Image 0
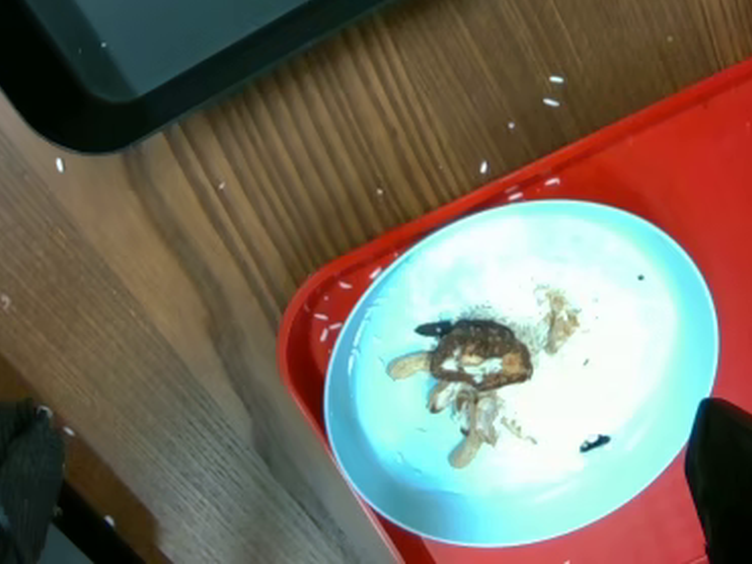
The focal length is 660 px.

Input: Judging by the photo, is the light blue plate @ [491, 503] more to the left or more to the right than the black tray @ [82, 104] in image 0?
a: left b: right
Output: b: right
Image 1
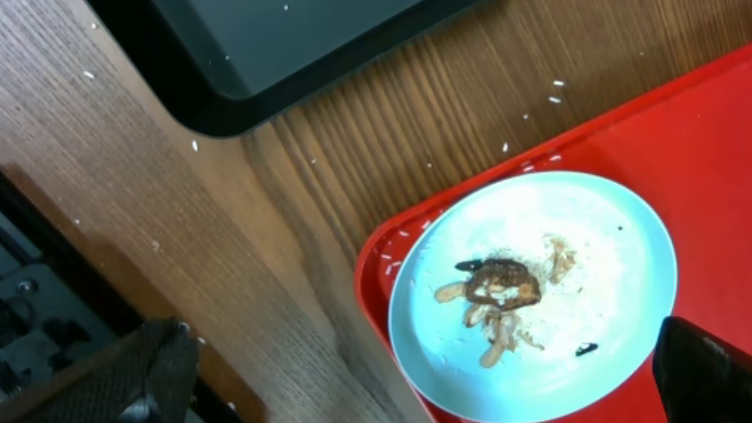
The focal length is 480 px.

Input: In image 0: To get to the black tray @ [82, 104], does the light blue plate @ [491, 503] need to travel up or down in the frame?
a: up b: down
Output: a: up
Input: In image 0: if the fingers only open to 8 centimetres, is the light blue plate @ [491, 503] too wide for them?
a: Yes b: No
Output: a: Yes
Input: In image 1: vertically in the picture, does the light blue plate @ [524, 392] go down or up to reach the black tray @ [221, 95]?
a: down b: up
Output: b: up
